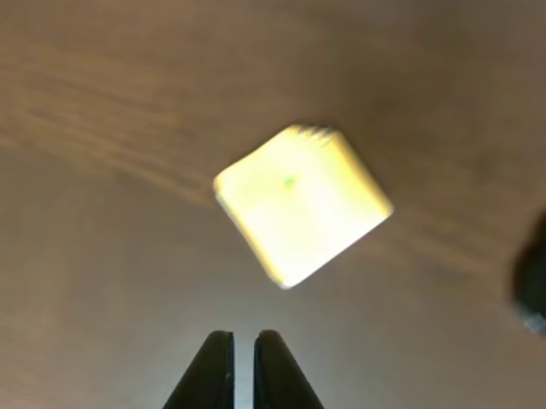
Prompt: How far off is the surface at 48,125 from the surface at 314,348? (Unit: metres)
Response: roughly 0.246 metres

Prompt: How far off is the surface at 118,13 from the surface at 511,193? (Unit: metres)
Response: roughly 0.299 metres

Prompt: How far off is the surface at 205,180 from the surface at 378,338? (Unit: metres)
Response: roughly 0.151 metres

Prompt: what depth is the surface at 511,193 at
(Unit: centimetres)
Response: roughly 30.1 centimetres

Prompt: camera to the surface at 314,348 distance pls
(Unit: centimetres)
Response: roughly 30.3 centimetres

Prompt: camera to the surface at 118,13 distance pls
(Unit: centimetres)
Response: roughly 34.2 centimetres

